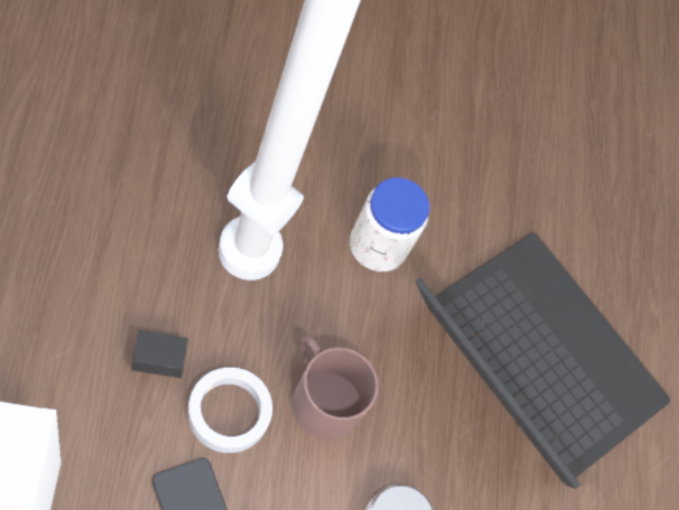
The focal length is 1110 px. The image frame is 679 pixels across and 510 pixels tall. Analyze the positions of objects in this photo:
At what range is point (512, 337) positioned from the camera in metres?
1.505

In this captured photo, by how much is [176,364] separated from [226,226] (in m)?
0.205

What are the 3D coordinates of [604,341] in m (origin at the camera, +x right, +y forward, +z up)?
(0.367, 1.532, -0.119)

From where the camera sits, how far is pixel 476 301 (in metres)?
1.517

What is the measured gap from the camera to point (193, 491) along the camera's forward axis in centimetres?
133.8

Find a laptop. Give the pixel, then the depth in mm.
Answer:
(548, 356), 1503 mm

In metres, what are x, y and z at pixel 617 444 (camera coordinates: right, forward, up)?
(0.369, 1.472, -0.251)

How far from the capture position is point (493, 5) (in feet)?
5.774

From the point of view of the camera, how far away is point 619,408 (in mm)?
1493

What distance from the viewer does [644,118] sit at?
1.726 metres

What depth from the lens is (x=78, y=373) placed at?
1.378 m

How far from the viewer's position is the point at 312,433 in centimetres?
139.7

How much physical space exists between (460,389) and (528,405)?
92mm
